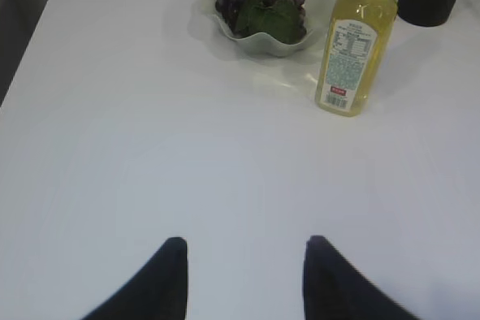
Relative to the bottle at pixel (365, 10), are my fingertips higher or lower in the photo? lower
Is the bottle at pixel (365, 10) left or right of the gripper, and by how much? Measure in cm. right by 10.6 centimetres
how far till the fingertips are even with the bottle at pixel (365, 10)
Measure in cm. 27.3 centimetres
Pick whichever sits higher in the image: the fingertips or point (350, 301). the fingertips
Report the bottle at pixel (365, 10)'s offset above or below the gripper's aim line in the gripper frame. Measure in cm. up by 6.8 centimetres
